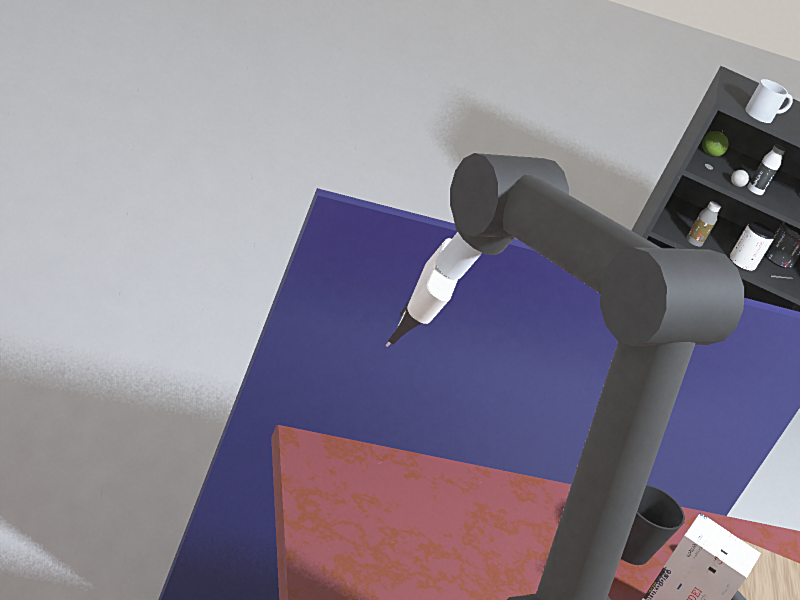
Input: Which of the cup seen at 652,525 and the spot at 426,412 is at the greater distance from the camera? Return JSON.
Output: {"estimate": "spot at 426,412"}
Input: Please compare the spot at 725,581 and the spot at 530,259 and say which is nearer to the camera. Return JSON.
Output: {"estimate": "spot at 725,581"}
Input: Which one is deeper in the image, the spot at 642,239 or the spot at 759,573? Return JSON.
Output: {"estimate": "spot at 759,573"}
